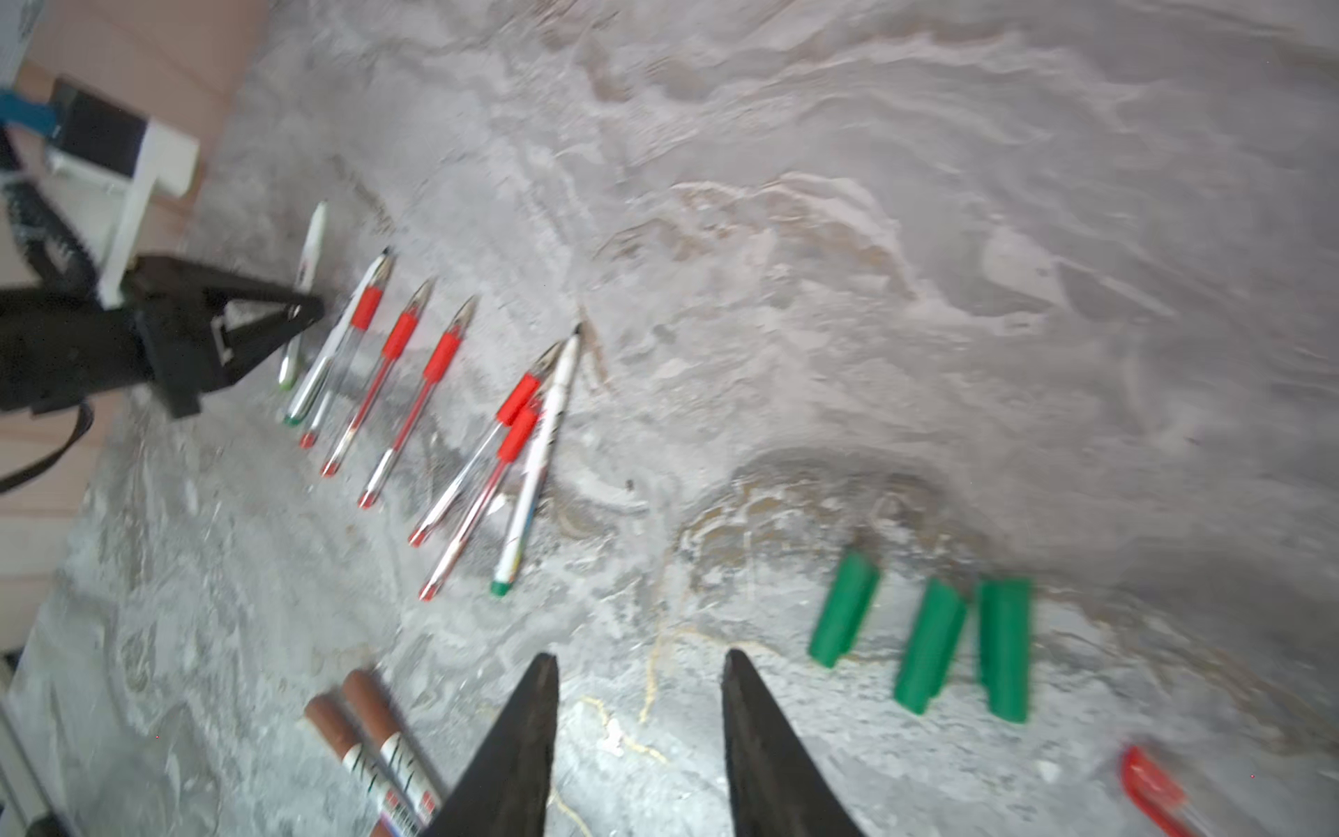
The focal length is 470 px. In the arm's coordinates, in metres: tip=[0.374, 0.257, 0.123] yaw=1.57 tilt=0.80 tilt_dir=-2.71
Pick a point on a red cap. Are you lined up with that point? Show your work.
Red cap: at (1152, 786)
Where the gripper would land, going straight down: (752, 609)
Offset right in the picture: about 0.116 m
Offset up in the picture: about -0.040 m
Picture right, in the arm's axes = (cos(yaw), sin(yaw)) = (cos(1.57), sin(1.57)) = (0.001, 1.000)
Picture up, in the arm's axes = (-sin(yaw), cos(yaw)) = (-1.000, 0.001)
Move = offset right * picture right + offset up * picture up = 0.116 * (0.001, 1.000) + (-0.040) * (-1.000, 0.001) = (0.040, 0.116) m
New position = tip + move = (0.374, 0.257) + (0.040, 0.116) = (0.414, 0.373) m
Distance to move = sqrt(0.040^2 + 0.116^2) = 0.123 m
Lined up (within 0.02 m)? 0.123 >= 0.02, so no
